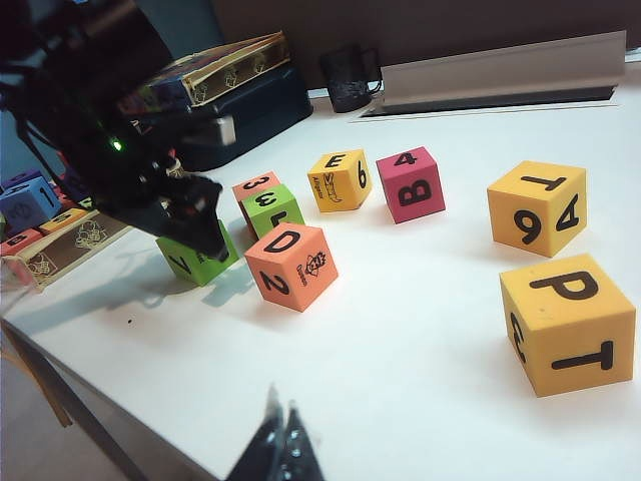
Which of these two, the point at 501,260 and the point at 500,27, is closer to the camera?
the point at 501,260

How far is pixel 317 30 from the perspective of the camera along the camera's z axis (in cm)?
88.0

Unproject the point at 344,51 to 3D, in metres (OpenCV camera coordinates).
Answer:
(0.031, -0.328, 0.801)

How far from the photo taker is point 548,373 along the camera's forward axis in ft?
0.793

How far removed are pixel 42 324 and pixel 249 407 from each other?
1.035 ft

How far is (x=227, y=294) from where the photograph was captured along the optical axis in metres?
0.433

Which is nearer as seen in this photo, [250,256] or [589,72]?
[250,256]

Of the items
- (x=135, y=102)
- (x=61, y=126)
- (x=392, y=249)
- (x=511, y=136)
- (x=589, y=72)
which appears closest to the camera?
(x=61, y=126)

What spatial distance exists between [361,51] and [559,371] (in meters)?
0.711

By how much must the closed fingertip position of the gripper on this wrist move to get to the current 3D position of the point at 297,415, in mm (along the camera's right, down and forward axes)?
(-9, 74, 192)

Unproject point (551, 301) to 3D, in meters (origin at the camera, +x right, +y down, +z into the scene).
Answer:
(0.117, 0.032, 0.239)

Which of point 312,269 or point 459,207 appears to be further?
point 459,207

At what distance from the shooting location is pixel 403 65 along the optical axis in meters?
0.777

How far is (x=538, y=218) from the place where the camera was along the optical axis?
13.07 inches

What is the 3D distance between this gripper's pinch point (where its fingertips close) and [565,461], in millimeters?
187

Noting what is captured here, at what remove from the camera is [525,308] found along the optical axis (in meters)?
0.240

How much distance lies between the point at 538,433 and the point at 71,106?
363 millimetres

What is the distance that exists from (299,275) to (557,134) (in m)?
0.344

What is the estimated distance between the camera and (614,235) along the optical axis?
34.1 cm

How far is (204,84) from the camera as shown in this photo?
0.802m

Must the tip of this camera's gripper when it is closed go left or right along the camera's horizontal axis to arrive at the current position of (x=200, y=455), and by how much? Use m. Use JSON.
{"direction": "left", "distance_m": 0.069}

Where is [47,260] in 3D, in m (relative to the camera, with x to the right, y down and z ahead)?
(-0.347, 0.026, 0.571)

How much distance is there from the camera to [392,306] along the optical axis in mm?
349

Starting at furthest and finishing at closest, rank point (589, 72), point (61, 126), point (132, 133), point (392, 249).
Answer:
point (589, 72) > point (392, 249) > point (132, 133) > point (61, 126)

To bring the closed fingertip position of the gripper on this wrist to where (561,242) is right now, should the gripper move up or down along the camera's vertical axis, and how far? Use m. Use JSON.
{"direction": "up", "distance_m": 0.035}

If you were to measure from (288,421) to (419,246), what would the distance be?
0.193 m

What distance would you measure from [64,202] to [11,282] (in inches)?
5.24
